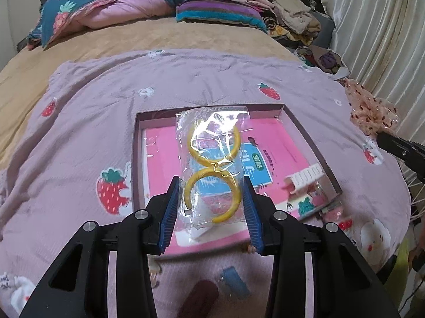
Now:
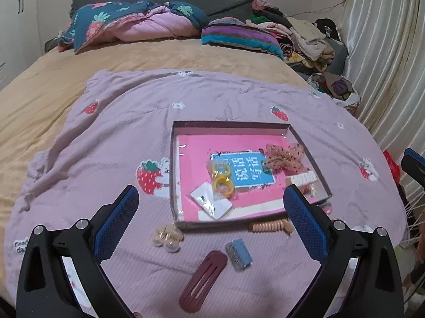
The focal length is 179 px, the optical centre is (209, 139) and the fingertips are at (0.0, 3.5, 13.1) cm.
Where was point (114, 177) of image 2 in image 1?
[74, 194]
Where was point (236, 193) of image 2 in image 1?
[224, 202]
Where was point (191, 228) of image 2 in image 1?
[168, 257]
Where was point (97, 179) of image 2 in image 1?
[56, 198]
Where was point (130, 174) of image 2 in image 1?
[91, 189]
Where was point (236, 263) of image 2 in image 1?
[229, 296]
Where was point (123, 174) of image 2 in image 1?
[82, 188]
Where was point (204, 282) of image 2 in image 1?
[193, 317]
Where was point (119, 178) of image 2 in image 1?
[79, 195]
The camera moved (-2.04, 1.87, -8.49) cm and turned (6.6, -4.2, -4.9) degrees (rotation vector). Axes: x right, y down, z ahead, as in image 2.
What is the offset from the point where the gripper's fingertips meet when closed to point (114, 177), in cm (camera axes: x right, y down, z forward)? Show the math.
Same point in image 1: (74, 194)
Lens distortion: too large to triangulate
Depth ≈ 28.7 cm
Right of the camera ≈ -17.4 cm
Down from the camera ≈ 7.1 cm
From the fingertips = (right, down, depth) − fingertips = (-17.4, 7.1, 28.7) − (0.0, 3.5, 13.1) = (-17.4, 3.6, 15.6) cm
Is that point where the fingertips would close? no
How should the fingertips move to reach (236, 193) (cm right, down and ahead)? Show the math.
Same point in image 1: (224, 202)
Lens distortion: small
Without the rotation = (224, 202) rotated by (-6.6, 4.2, 4.9) degrees = (232, 229)
Parallax in y = 229 − 193 = 36 px
Pixels from centre = 229 − 139 = 90 px
Depth = (focal length × move down − pixels from centre × move ahead) / parallax = (179 × 1.87 − 90 × (-8.49)) / 36 = (334.73 − (-764.1)) / 36 = 1098.83 / 36 = 30.5 cm
Right of the camera ≈ 4.9 cm
Down from the camera ≈ 9.7 cm
From the fingertips = (right, down, depth) − fingertips = (4.9, 9.7, 30.5) − (0.0, 3.5, 13.1) = (4.9, 6.2, 17.4) cm
Is that point where the fingertips would close? no
